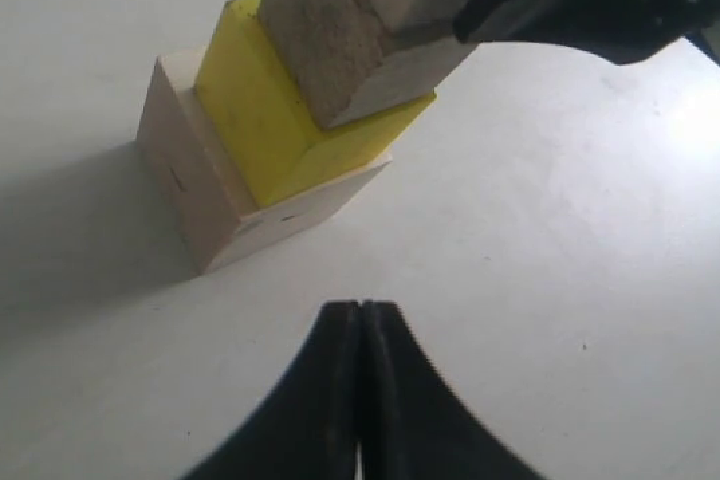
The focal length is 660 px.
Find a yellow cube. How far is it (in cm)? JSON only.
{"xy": [283, 154], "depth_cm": 23.3}
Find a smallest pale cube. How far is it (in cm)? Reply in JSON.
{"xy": [223, 224], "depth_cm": 27.8}
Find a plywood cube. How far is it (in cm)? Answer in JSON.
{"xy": [354, 70], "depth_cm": 19.3}
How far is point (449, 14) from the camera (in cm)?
18.8
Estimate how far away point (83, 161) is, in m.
0.326
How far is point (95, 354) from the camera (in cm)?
29.4
